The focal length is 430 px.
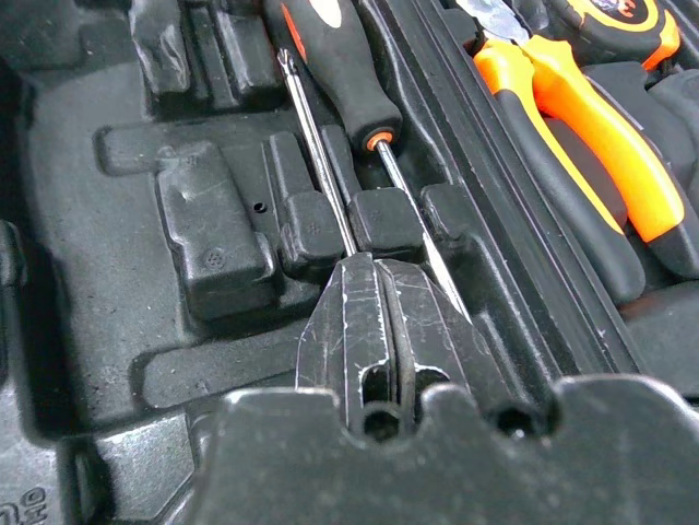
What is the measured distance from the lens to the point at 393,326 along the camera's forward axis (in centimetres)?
7.8

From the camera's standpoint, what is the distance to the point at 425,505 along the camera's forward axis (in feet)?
0.15

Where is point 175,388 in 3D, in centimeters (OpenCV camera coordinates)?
(-4.0, 3.0, 10.1)

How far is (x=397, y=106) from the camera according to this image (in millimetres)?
136

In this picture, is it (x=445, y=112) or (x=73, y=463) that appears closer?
(x=73, y=463)

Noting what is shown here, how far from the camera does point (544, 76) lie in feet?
0.56

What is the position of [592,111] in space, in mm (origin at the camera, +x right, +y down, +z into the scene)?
(94, -56, 164)

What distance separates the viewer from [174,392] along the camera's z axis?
0.10 m

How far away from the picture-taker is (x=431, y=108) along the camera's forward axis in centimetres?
13.3

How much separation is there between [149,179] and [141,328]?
44 mm

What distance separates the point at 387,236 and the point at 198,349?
0.05 meters

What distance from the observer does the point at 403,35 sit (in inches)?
5.50

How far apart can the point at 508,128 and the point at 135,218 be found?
0.11 meters

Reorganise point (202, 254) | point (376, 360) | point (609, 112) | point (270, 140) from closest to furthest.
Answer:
point (376, 360) < point (202, 254) < point (270, 140) < point (609, 112)

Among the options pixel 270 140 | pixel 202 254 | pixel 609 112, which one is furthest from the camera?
pixel 609 112

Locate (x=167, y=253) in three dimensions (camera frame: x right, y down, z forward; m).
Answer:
(-0.048, -0.002, 0.115)

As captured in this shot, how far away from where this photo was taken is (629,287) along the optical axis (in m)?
0.13

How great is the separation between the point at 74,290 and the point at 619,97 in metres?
0.20

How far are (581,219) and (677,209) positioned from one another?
41 mm

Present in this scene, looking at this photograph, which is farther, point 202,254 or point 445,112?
point 445,112

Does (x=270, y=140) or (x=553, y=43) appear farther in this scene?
(x=553, y=43)

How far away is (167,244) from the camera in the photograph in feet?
0.36
